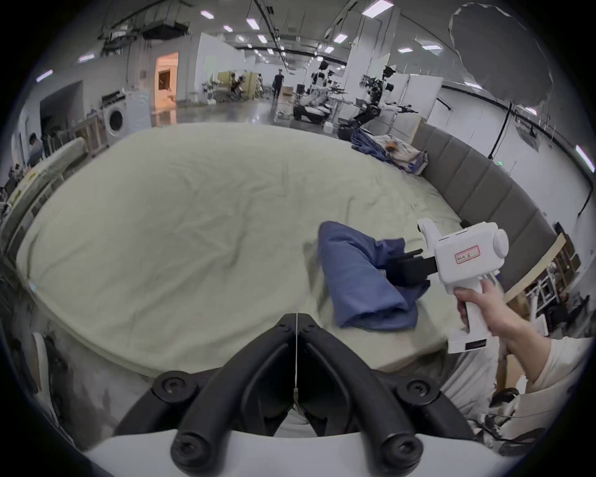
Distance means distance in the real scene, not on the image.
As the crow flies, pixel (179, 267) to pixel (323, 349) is 9.9 inches.
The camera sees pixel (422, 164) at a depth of 33.5 inches.
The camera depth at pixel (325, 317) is 8.9 inches.
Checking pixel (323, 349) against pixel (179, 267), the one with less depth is pixel (323, 349).
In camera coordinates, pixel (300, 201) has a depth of 15.9 inches.
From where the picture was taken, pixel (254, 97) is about 194.6 inches away.
